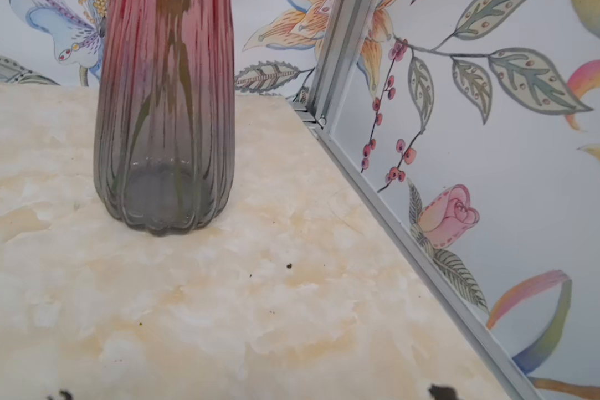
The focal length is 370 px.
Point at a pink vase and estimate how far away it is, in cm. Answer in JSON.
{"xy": [165, 110], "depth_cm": 22.6}
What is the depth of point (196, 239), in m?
0.278
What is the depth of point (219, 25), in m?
0.206
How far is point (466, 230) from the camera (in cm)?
35.2
